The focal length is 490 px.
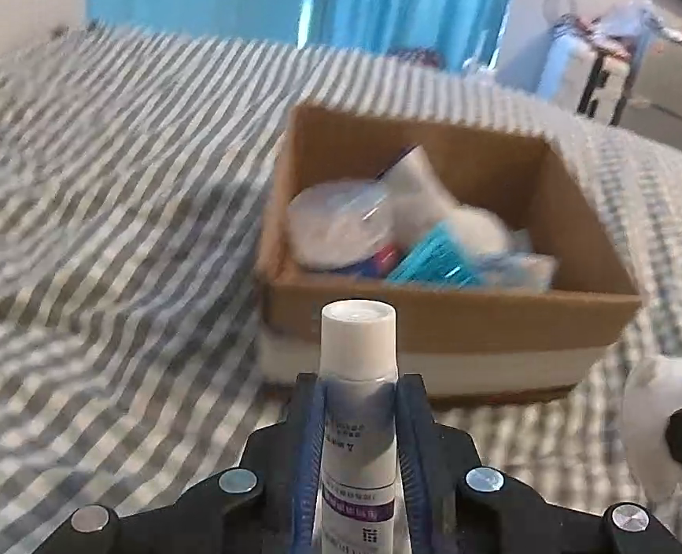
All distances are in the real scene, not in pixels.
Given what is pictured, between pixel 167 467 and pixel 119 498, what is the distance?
1.39 inches

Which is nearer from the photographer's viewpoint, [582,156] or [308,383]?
[308,383]

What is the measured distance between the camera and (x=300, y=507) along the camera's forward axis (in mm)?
75

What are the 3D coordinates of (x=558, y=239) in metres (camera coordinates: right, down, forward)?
(0.162, -0.028, 0.336)

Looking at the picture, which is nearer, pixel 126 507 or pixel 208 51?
pixel 126 507

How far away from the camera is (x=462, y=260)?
0.286 meters

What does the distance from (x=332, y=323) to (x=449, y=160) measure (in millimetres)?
295

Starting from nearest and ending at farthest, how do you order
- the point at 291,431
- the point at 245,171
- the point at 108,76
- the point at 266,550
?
the point at 266,550, the point at 291,431, the point at 245,171, the point at 108,76

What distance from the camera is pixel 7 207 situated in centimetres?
32.7

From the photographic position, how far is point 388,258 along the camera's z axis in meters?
0.290

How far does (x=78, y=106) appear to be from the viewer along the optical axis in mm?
472

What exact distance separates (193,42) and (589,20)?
187.7 centimetres

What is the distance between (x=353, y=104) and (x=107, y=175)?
29.1cm

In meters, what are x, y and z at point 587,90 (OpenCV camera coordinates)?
(0.936, -0.711, 1.578)

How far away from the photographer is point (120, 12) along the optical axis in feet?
2.803

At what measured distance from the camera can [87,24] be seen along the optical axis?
631 mm

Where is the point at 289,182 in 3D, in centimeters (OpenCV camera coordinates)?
(-3.3, -6.0, 30.5)

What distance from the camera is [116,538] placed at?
0.065 meters

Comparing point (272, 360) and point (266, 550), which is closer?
point (266, 550)

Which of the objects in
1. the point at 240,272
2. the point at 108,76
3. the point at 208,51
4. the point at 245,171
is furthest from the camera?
the point at 208,51

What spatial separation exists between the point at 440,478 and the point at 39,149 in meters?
0.476

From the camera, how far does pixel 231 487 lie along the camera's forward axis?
0.076 metres

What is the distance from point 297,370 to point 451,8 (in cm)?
224.0
